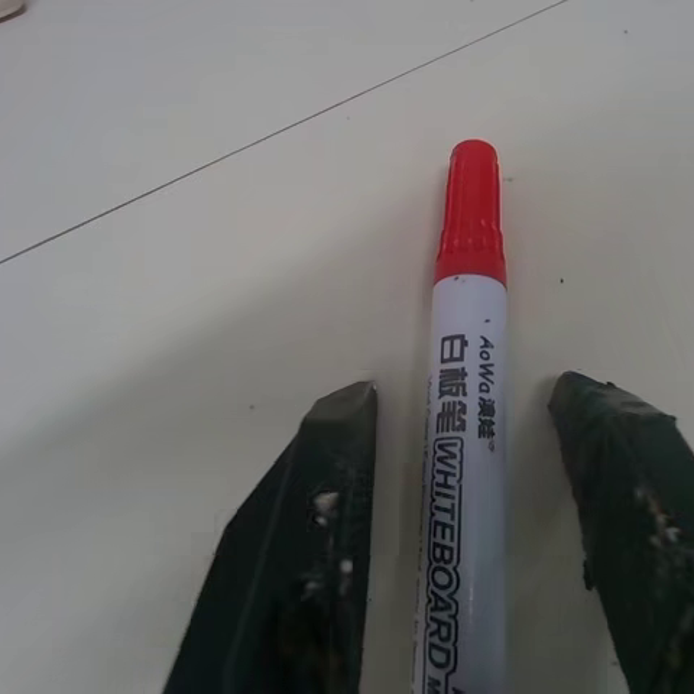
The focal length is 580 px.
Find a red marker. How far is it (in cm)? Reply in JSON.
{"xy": [461, 557], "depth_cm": 8.3}
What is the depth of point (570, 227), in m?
0.13
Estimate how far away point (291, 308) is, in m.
0.12
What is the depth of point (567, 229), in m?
0.13
